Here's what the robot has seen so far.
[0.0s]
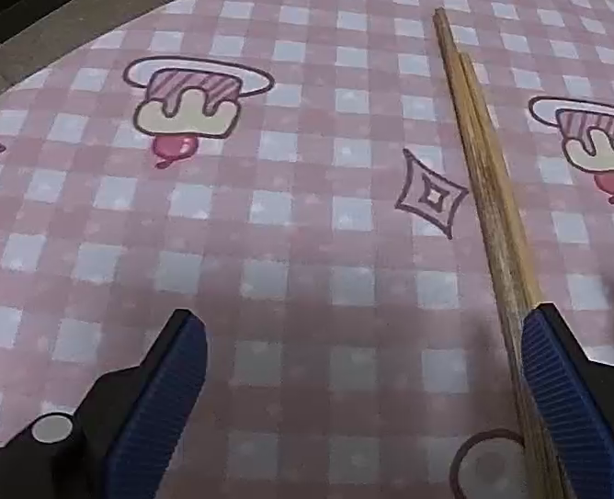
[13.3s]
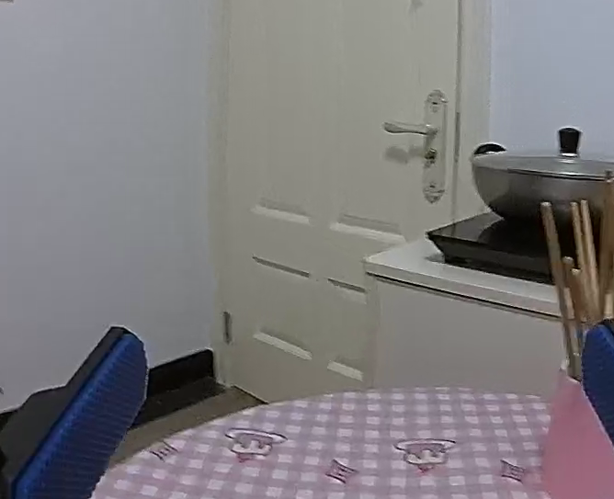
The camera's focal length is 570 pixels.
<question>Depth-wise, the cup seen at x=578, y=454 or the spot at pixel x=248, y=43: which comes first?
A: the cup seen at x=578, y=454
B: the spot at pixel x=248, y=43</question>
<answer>A</answer>
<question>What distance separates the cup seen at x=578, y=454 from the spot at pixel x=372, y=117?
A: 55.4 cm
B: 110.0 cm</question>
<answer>B</answer>
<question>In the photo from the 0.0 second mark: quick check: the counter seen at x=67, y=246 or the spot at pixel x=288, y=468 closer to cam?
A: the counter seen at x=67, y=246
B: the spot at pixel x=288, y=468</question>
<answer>B</answer>
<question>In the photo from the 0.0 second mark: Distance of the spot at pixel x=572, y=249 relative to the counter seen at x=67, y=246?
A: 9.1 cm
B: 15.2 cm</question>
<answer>B</answer>
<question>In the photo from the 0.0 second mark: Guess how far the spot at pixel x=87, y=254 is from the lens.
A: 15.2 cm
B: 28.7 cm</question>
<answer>A</answer>
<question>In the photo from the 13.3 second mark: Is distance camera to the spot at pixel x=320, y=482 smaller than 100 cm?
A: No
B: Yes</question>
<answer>B</answer>
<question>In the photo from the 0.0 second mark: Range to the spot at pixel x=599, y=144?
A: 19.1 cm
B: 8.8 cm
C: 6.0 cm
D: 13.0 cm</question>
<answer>A</answer>
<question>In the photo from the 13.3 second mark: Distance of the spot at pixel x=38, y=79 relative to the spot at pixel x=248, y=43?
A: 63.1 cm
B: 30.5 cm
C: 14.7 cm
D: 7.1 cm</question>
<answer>A</answer>
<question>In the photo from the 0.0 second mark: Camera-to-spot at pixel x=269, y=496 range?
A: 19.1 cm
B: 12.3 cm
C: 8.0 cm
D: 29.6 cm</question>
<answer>B</answer>
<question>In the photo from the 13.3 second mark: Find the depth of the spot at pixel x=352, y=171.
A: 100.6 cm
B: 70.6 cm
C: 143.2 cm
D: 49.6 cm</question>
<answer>C</answer>
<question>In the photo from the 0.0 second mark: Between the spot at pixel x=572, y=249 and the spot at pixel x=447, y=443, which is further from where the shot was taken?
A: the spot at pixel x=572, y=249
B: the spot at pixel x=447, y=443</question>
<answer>A</answer>
